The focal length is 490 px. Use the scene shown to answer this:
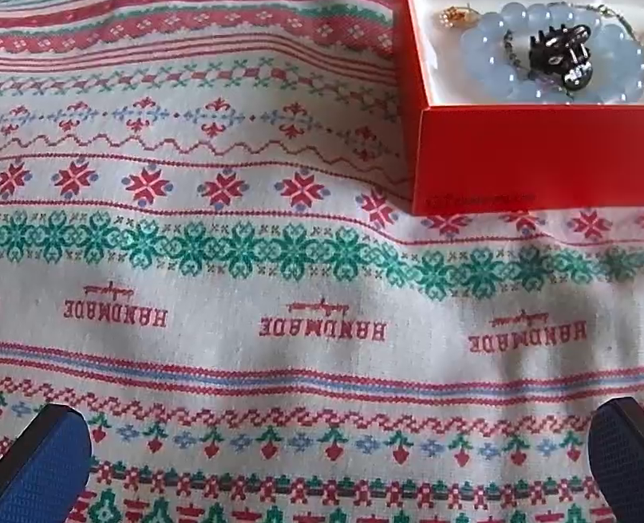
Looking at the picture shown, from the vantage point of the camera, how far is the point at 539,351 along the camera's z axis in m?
0.184

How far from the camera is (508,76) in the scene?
0.192 m

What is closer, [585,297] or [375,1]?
[585,297]

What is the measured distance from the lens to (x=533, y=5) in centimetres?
20.7

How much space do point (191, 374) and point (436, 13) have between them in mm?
163

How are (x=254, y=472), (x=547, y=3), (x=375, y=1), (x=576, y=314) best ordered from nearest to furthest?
(x=254, y=472) → (x=576, y=314) → (x=547, y=3) → (x=375, y=1)

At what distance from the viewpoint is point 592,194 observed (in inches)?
7.95

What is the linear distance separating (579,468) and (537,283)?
0.216ft

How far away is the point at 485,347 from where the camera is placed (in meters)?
0.190

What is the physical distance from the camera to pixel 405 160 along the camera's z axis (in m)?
0.230

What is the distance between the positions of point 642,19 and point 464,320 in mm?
155

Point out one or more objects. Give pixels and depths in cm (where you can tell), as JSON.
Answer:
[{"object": "red box", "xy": [615, 161], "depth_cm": 18.4}, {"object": "pale blue bead bracelet", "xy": [483, 60]}, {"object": "small gold earring", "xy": [455, 14], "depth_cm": 21.3}]

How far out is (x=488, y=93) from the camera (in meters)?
0.195

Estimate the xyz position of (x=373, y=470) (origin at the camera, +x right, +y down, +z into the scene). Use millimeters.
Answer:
(15, 61, 162)

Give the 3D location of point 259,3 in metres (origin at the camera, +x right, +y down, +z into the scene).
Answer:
(-0.031, -0.125, 0.263)

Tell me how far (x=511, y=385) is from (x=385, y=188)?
0.284 ft

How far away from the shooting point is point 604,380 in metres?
0.174
